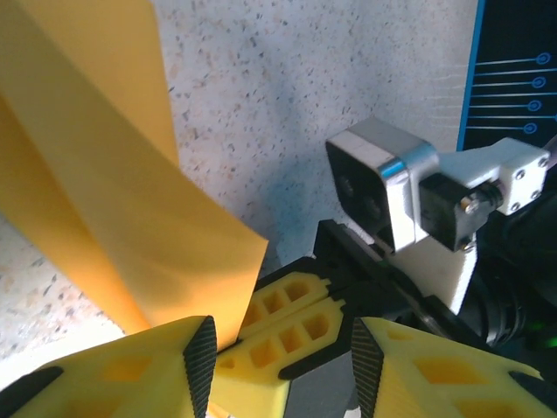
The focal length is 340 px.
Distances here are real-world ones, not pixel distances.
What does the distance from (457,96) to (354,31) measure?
34.5 centimetres

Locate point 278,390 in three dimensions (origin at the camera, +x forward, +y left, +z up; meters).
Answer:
(0.120, 0.000, -0.064)

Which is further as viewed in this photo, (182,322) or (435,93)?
(435,93)

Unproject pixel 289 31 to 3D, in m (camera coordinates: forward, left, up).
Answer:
(0.183, -0.006, 0.096)

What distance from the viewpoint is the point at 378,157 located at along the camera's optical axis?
116 millimetres

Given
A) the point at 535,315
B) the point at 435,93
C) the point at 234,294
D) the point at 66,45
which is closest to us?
the point at 66,45

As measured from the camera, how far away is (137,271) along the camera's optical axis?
11.5 cm

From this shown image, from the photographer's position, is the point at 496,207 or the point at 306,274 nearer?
the point at 496,207

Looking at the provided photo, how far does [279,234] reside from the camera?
20.5cm

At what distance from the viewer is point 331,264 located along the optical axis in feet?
0.54

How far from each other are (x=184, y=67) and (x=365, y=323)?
0.381ft

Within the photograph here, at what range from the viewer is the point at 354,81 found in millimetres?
248

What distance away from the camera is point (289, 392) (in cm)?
12.3

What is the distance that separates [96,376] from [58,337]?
0.224 feet

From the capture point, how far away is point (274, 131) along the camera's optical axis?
0.19 m

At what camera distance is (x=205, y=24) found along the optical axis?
0.460ft

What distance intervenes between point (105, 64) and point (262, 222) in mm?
109

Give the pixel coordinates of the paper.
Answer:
(104, 174)
